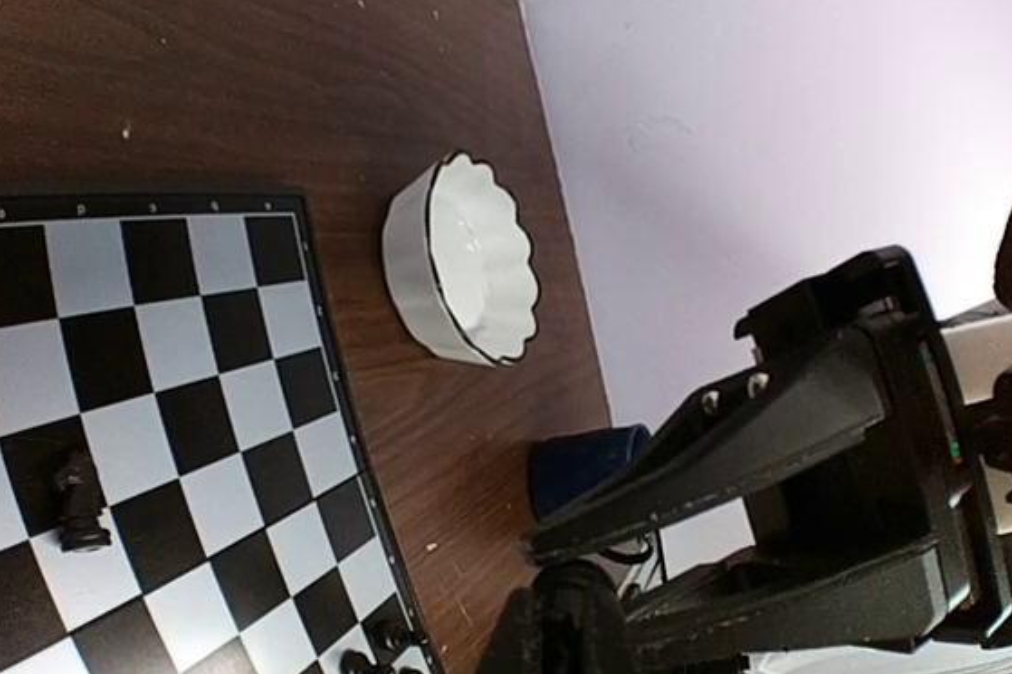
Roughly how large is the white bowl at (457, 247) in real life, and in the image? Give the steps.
Real size ≈ 12.4 cm
Edge pixels: (442, 160), (475, 362)
Size in the image = √((475 - 442)² + (362 - 160)²) = 205 px
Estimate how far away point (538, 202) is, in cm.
60.4
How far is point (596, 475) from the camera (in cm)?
44.0
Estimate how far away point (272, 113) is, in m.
0.284
